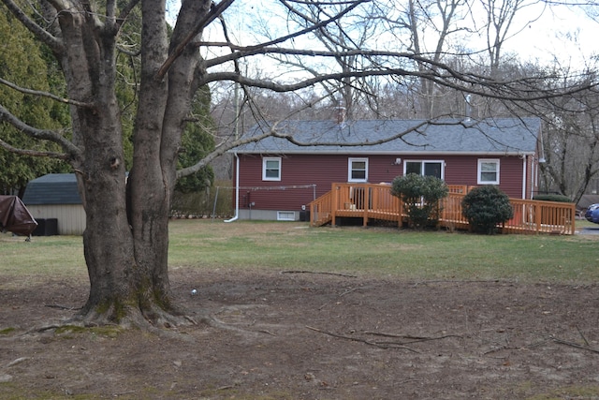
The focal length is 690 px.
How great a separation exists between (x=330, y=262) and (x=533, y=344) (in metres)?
6.99

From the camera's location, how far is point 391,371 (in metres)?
5.55

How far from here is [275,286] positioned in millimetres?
10047

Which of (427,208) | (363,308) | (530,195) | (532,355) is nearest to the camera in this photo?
(532,355)

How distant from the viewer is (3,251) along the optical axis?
15922 mm

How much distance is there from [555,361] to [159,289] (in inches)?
154

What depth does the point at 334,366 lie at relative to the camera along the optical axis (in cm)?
566

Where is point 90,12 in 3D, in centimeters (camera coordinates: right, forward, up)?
(-203, 666, 182)

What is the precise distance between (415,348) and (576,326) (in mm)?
1884

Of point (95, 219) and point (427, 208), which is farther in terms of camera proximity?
point (427, 208)

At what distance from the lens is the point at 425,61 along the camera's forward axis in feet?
24.2

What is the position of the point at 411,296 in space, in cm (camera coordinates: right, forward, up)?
(144, 885, -125)

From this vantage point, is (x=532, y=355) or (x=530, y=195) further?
(x=530, y=195)

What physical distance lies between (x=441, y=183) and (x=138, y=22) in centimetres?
1068

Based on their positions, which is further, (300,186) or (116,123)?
(300,186)

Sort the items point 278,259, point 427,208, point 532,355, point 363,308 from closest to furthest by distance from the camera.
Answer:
1. point 532,355
2. point 363,308
3. point 278,259
4. point 427,208

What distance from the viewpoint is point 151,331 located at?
6.61 meters

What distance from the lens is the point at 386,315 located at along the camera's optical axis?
7672 millimetres

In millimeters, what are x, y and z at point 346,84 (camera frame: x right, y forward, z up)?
(559, 8102, 1361)

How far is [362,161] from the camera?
1130 inches

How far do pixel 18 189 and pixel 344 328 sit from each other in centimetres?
2239

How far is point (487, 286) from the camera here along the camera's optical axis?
9641 millimetres

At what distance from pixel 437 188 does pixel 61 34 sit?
15.2m
